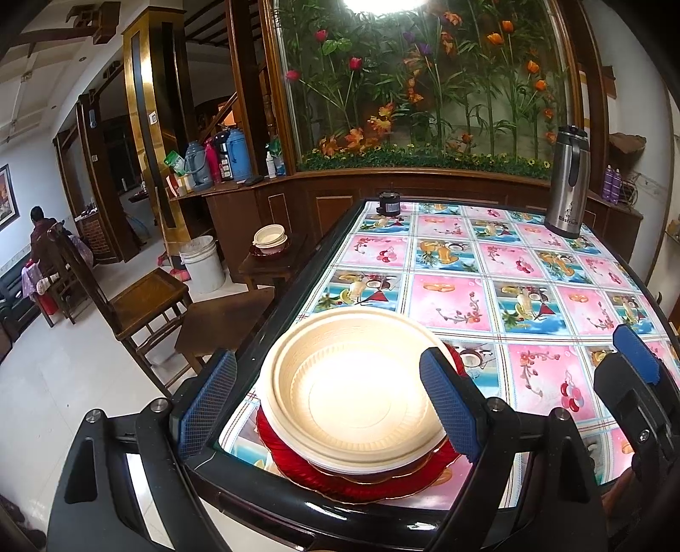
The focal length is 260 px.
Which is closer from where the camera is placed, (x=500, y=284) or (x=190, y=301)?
(x=500, y=284)

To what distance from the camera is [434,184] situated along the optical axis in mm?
1264

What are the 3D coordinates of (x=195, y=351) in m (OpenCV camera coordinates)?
(-0.420, 0.236, 0.743)

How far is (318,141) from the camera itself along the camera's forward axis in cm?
141.8

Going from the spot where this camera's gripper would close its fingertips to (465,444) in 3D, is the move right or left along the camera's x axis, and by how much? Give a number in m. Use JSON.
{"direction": "right", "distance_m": 0.044}

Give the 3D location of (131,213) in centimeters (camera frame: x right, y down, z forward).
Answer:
(-321.4, -106.1, 334.3)

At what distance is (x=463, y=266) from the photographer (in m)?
0.442

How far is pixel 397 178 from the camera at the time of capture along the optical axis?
131.7 cm

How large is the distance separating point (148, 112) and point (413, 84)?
1.901 metres

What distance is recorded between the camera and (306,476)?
6.36 inches

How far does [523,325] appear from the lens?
0.296 meters

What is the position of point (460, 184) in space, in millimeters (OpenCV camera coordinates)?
(719, -500, 1210)

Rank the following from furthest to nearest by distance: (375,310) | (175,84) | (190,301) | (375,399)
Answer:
1. (175,84)
2. (190,301)
3. (375,310)
4. (375,399)

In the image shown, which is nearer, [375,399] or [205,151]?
[375,399]

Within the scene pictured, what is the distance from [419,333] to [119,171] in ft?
16.356

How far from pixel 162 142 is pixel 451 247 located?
2.069 m

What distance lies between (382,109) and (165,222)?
1.913 meters

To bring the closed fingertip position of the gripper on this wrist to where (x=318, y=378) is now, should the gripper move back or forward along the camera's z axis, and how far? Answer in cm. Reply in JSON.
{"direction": "forward", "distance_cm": 9.0}

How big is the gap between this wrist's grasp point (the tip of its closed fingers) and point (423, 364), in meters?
0.050

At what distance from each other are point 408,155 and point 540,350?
1327 mm

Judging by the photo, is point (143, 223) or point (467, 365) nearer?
point (467, 365)

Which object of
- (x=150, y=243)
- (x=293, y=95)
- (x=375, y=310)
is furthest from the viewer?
(x=150, y=243)

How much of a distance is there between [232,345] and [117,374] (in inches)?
48.32

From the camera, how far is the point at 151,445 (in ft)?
0.158

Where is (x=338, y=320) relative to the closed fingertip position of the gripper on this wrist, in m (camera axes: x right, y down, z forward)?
(0.011, 0.003, 0.102)

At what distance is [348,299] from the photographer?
40.8 cm

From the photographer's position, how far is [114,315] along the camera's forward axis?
89.4cm
